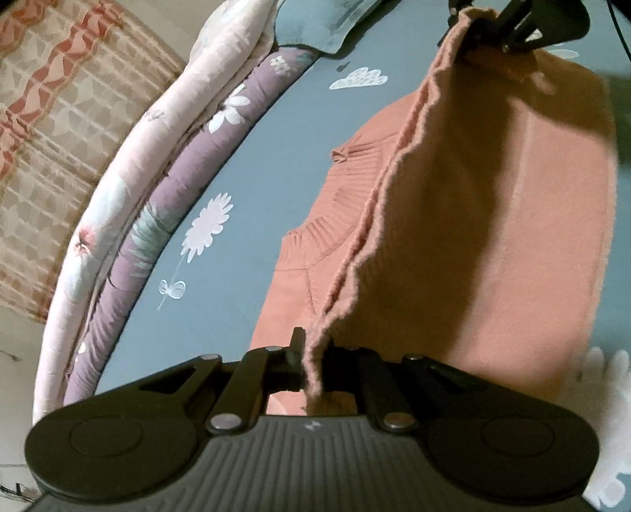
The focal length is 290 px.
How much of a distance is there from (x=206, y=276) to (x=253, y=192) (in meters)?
0.15

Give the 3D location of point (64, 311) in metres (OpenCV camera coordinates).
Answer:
(-0.599, 0.111, 0.510)

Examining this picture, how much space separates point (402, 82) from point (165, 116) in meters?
0.48

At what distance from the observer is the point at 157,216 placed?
0.57 meters

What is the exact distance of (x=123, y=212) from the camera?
21.13 inches

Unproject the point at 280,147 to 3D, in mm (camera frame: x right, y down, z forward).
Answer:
(-57, -205, 481)

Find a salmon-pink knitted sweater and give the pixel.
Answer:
(492, 220)

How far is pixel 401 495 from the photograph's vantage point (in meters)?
0.04

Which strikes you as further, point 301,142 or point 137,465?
point 301,142

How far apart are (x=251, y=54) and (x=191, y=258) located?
1.736ft

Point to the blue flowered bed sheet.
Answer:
(268, 166)

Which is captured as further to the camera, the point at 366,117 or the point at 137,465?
the point at 366,117

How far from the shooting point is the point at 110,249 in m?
0.55

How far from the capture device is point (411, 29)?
43.6 centimetres

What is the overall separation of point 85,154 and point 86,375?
5.377 ft

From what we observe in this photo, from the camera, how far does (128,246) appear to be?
56.6cm

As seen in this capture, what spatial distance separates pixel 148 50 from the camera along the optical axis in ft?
4.54

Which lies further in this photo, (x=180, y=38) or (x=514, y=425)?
(x=180, y=38)

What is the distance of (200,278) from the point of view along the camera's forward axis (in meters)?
0.44
